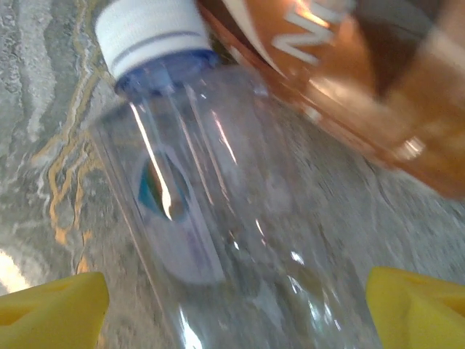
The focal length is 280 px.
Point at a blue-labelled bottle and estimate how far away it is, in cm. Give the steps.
Pixel: (194, 156)
Endpoints: (123, 213), (288, 155)
Size in pixels = √((288 - 123)² + (213 - 155)²) = 175 px
Actual size ≈ 7.3 cm
Distance = focal length × actual size / size in pixels = 280 × 7.3 / 175 = 11.7 cm
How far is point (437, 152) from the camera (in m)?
0.071
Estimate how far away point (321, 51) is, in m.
0.068
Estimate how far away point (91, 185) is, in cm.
11.5
